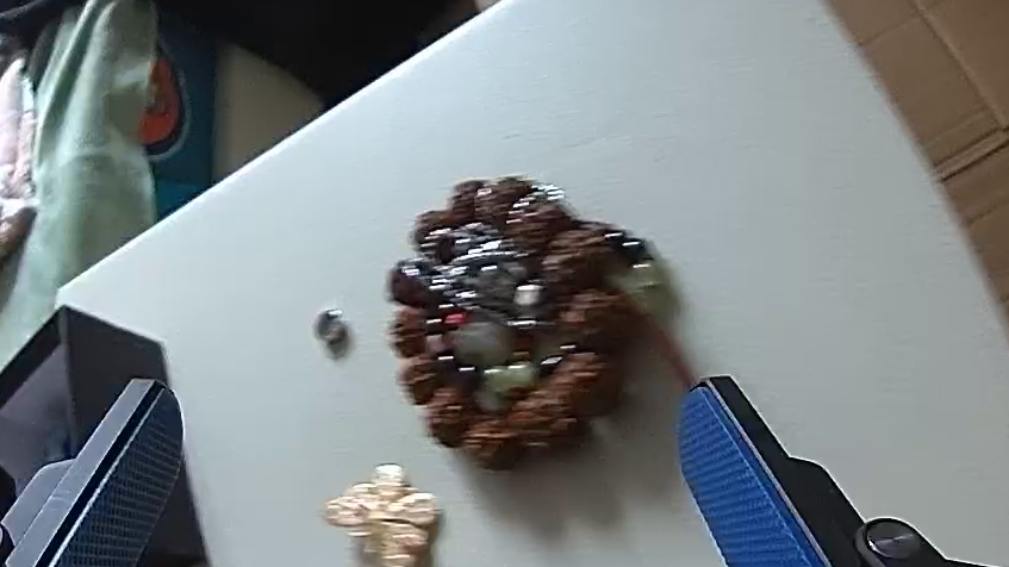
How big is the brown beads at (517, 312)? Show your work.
Actual size ≈ 8.0 cm
Opposite edges: (448, 448), (571, 207)
Size in the image = √((571 - 448)² + (448 - 207)²) = 271 px
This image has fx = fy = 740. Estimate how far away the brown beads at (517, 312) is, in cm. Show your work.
Depth = focal length × actual size / size in the image = 740 × 8.0 / 271 = 21.8 cm
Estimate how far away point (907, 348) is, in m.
0.151
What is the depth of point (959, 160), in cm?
51.9
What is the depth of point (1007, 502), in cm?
11.9
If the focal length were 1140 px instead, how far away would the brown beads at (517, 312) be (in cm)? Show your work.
Depth = focal length × actual size / size in the image = 1140 × 8.0 / 271 = 33.7 cm
